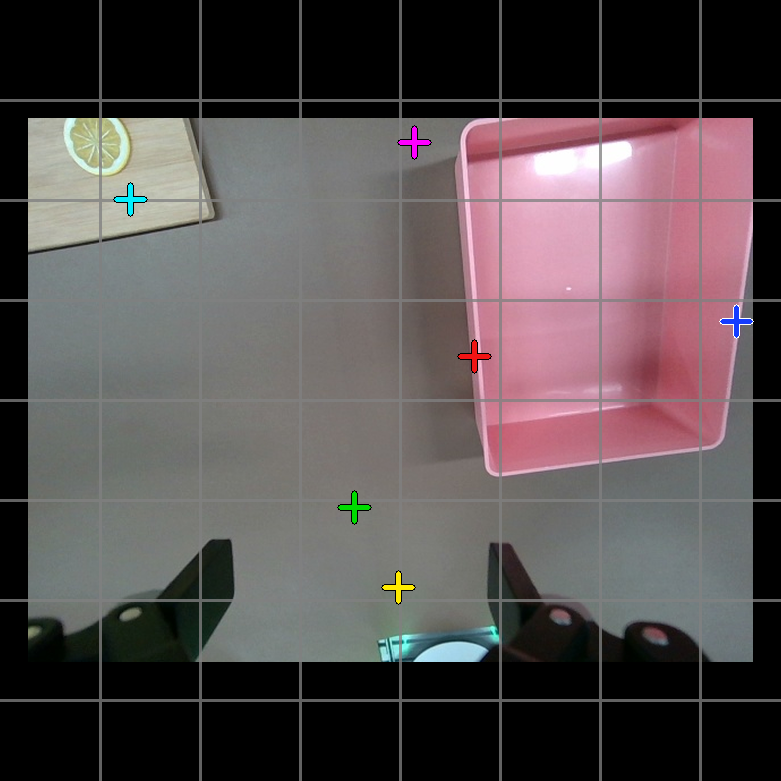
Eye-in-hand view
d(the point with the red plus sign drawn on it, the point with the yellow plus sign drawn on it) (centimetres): 37
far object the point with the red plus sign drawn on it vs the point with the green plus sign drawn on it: point with the green plus sign drawn on it
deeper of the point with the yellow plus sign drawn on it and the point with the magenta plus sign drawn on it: point with the yellow plus sign drawn on it
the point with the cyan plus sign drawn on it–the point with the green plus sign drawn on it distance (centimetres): 43
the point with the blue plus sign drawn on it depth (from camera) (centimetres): 40
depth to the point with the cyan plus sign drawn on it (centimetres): 43
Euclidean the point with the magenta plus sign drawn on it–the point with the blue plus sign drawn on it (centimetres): 35
